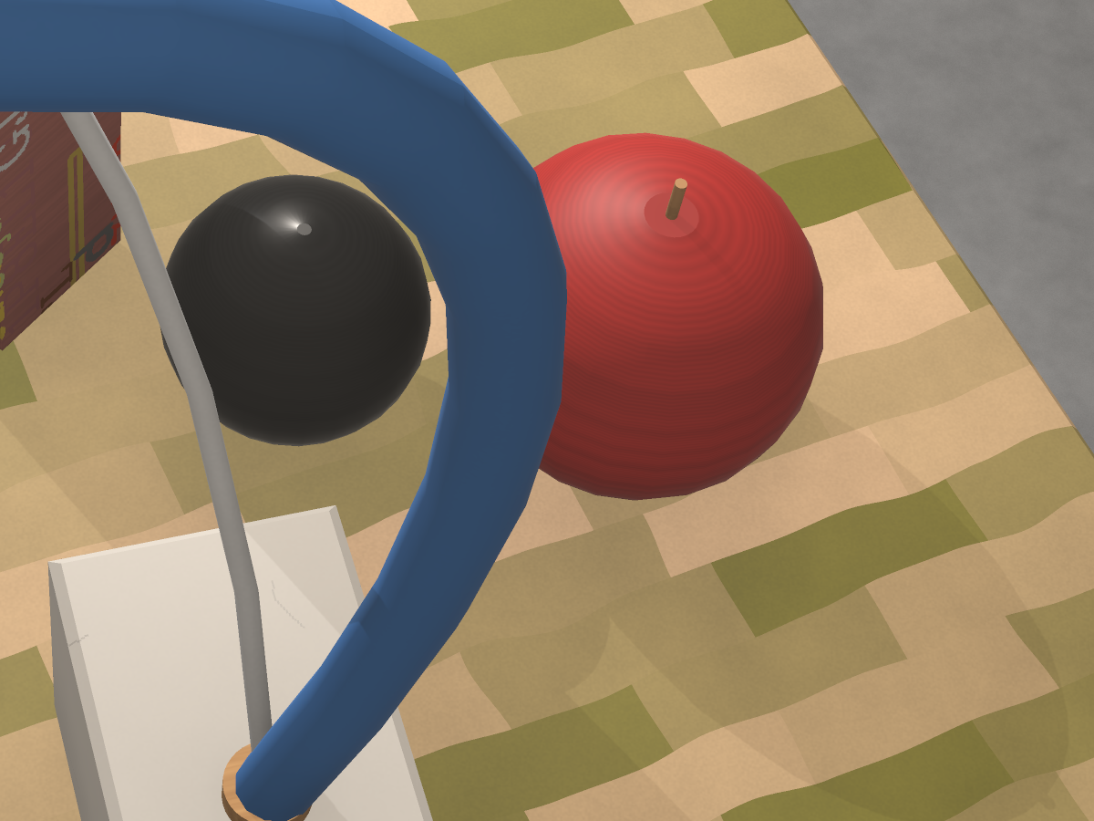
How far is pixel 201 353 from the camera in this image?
502mm

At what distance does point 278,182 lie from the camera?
51.2 centimetres

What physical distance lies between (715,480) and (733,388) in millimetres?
29

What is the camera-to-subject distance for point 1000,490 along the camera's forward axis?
22.01 inches

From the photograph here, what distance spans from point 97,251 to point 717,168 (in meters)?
0.142

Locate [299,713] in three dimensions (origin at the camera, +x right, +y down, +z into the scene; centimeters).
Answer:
(-3.9, 4.7, 39.0)

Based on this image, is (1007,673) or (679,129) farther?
(679,129)

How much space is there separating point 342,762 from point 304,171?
216mm

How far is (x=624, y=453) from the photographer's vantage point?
500mm

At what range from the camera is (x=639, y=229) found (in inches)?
19.45

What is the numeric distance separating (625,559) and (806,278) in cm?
7.4

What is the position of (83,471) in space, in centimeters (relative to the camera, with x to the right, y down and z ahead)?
(-9.8, 1.3, 52.8)

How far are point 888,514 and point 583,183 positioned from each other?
0.108m

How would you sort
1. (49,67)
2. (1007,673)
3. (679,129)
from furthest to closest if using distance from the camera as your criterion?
(679,129) → (1007,673) → (49,67)

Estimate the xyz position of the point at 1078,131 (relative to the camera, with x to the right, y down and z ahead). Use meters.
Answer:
(0.363, -0.190, 1.705)

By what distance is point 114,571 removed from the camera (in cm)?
44.6

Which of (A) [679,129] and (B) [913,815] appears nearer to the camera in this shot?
(B) [913,815]

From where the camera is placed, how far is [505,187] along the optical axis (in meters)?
0.241

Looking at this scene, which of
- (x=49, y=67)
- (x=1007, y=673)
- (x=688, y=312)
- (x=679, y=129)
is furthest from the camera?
(x=679, y=129)

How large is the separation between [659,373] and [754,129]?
13.4cm

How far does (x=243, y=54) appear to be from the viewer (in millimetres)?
209

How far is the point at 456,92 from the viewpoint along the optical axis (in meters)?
0.230

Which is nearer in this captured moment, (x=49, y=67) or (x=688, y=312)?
(x=49, y=67)
